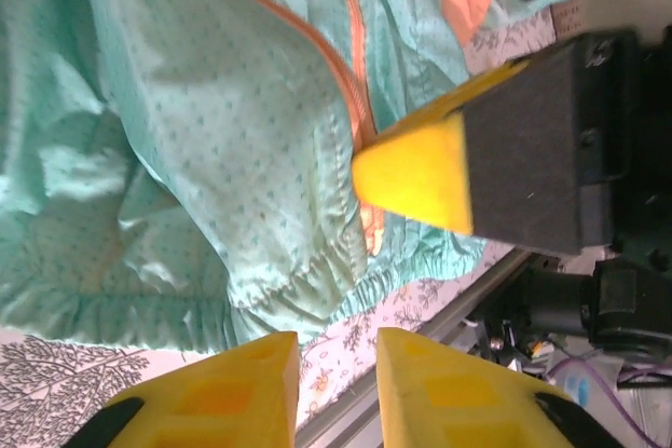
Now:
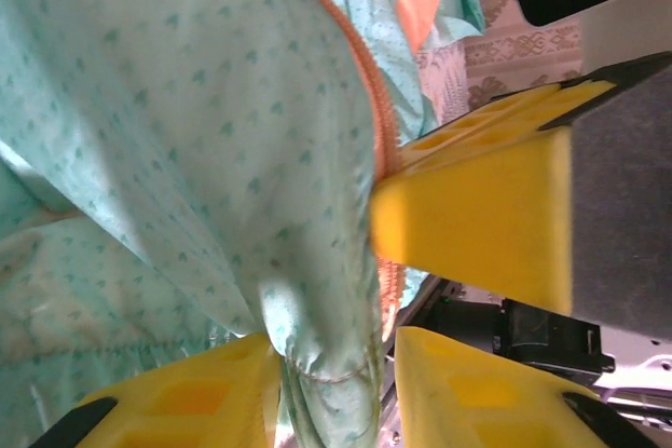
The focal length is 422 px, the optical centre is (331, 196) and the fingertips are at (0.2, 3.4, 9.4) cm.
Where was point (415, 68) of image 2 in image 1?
[465, 53]
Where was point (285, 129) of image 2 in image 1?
[274, 133]
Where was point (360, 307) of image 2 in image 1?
[334, 233]
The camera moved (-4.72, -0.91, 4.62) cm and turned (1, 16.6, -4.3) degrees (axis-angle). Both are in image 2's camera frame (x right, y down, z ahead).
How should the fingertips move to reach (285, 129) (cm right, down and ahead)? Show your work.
Same point in image 1: (274, 133)
Lens distortion: small
With the camera's turn undone = (274, 133) rotated by (-1, -16.6, 4.3) degrees = (146, 126)
Disparity in x = 146 - 285 = -139 px
Pixels from centre = 146 - 331 = -185 px
Depth = (focal length * move right - pixels from centre * move ahead) / disparity = (422 * (-4.72) - (-185) * 4.62) / (-139) = (-1991.84 - (-854.7)) / (-139) = -1137.14 / (-139) = 8.2 cm
Right of the camera = (x - centre x) * depth / focal length = (285 - 331) * 8.2 / 422 = -0.9 cm
Down from the camera = (y - centre y) * depth / focal length = (129 - 196) * 8.2 / 422 = -1.3 cm
From the fingertips = (right, down, depth) - fingertips = (-0.9, -1.3, 8.2) - (0.2, 3.4, 9.4) = (-1.1, -4.7, -1.2) cm
Would closing now pinch that exact spot? no
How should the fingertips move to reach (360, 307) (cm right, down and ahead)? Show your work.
Same point in image 1: (334, 233)
Lens distortion: small
With the camera's turn undone = (334, 233) rotated by (-1, -16.6, 4.3) degrees = (205, 238)
Disparity in x = 205 - 360 = -155 px
Pixels from centre = 205 - 331 = -126 px
Depth = (focal length * move right - pixels from centre * move ahead) / disparity = (422 * (-4.72) - (-126) * 4.62) / (-155) = (-1991.84 - (-582.12)) / (-155) = -1409.72 / (-155) = 9.1 cm
Right of the camera = (x - centre x) * depth / focal length = (360 - 331) * 9.1 / 422 = 0.6 cm
Down from the camera = (y - centre y) * depth / focal length = (307 - 196) * 9.1 / 422 = 2.4 cm
From the fingertips = (right, down, depth) - fingertips = (0.6, 2.4, 9.1) - (0.2, 3.4, 9.4) = (0.4, -1.0, -0.3) cm
Would closing now pinch that exact spot? maybe
